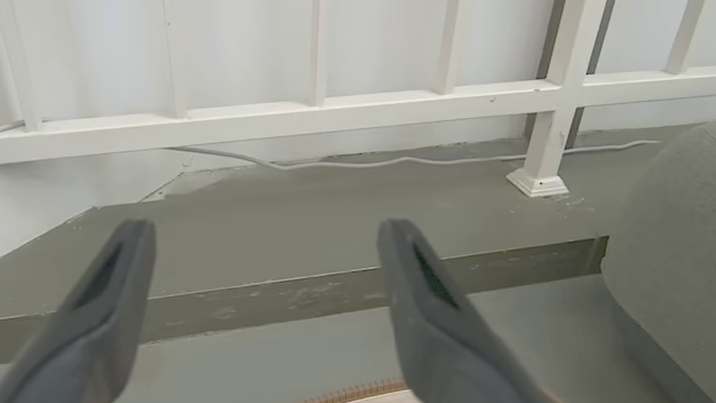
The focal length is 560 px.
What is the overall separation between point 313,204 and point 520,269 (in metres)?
0.319

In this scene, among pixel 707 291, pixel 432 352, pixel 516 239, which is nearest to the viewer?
pixel 432 352

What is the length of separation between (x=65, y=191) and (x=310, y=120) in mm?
391

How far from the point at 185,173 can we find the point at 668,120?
97.7 cm

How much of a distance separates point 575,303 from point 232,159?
0.593 m

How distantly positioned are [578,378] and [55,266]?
2.277 feet

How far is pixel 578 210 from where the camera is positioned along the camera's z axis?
3.119ft

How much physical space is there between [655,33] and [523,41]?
23.9 centimetres

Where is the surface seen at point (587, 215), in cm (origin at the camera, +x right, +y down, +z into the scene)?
(34.6, 2.2, 94.1)

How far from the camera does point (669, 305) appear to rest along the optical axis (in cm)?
64.4

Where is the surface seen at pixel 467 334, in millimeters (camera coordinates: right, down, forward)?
(14, 17, 77)

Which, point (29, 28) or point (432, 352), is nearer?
point (432, 352)

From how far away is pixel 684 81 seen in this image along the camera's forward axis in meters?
0.976

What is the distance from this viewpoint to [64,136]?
0.662 meters

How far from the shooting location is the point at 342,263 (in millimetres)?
779

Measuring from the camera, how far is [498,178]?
3.366ft

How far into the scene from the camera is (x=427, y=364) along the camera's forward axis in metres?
0.081

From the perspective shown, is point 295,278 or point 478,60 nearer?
point 295,278

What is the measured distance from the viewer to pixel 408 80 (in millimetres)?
1092

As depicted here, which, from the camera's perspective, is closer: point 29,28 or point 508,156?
point 29,28

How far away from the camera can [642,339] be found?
700 millimetres

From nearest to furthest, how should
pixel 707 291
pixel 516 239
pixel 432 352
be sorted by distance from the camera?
pixel 432 352 → pixel 707 291 → pixel 516 239

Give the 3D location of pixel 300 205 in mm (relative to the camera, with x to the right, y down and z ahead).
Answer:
(-93, 6, 897)
